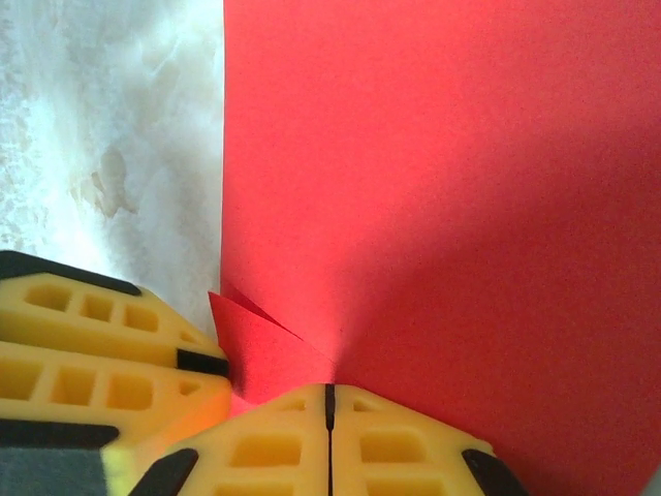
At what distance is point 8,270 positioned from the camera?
0.105m

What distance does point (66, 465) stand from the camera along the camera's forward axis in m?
0.077

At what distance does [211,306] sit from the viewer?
0.126 meters

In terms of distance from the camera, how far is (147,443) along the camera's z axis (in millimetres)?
86

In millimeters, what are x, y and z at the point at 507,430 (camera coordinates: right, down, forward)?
(29, 29, 65)

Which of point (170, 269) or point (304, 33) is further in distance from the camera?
point (170, 269)

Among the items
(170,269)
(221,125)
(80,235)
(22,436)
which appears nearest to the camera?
(22,436)

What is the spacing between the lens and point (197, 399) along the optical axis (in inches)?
4.02

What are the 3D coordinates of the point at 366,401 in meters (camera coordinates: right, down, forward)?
(0.007, 0.030, 0.081)

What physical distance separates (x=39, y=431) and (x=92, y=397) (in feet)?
0.039

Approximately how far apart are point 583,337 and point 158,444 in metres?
0.086

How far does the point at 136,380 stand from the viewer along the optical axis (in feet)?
0.320

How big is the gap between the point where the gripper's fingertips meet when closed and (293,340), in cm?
1.8

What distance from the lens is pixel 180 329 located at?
4.71 inches

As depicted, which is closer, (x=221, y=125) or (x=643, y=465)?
(x=643, y=465)

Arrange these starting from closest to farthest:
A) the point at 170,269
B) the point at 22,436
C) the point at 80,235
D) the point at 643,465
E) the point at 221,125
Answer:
the point at 643,465 < the point at 22,436 < the point at 221,125 < the point at 170,269 < the point at 80,235

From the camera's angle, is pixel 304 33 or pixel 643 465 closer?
pixel 643 465

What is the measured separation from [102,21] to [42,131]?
0.110m

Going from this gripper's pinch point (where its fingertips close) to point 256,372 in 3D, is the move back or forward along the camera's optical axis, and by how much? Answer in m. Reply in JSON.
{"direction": "forward", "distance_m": 0.021}

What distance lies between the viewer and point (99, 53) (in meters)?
0.148

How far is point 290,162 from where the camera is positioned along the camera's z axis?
88 millimetres

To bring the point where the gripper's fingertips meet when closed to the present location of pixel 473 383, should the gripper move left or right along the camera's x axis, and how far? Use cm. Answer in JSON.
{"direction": "right", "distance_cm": 2.3}

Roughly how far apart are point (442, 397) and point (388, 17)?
0.215ft

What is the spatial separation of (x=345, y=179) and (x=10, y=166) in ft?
1.058

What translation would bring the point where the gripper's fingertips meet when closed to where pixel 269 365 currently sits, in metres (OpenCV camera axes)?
(-0.017, -0.005, 0.016)

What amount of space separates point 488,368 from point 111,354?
0.093 m

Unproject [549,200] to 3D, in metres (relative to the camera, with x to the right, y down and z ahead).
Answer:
(0.030, -0.007, 0.055)
